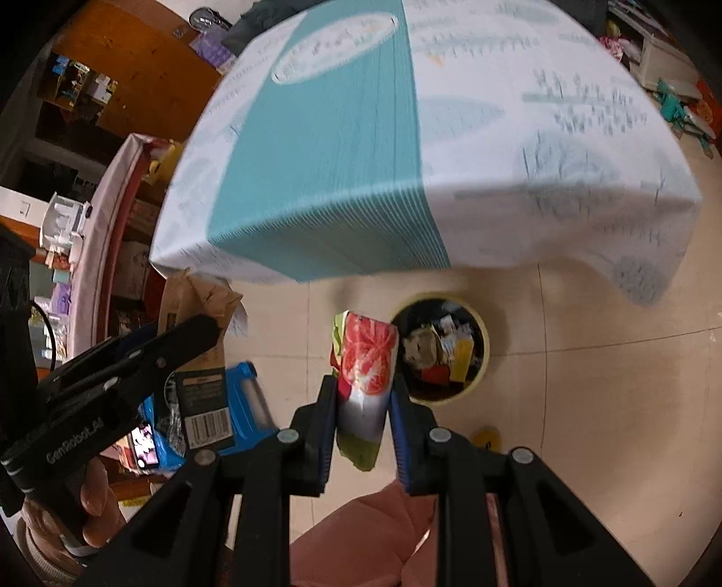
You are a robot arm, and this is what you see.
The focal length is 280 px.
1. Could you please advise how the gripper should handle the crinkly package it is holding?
Keep a gentle but steady grip on it so that it neither slips nor gets squeezed hard enough to spill anything left inside.
2. From where this photo was taken, how far away is the surface at <386, 199>? I need it in inches. Tell me briefly.
7.0 inches.
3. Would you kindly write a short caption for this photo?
A black gripper holds a colorful package near an open bin beside a cloth-covered table.
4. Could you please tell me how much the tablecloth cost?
I'm sorry, but the photo doesn't show what the tablecloth cost, so I can't tell.
5. I need the actual distance from the surface at <386, 199> to the round yellow-rimmed trash bin @ <442, 352>, not the on-screen one. I need it in inches. Tell me briefly.
21.1 inches or so.
6. Compute the depth of the surface at <414, 215> in camera coordinates. I need it in inches. Tell me briefly.
Looks like 7.5 inches.
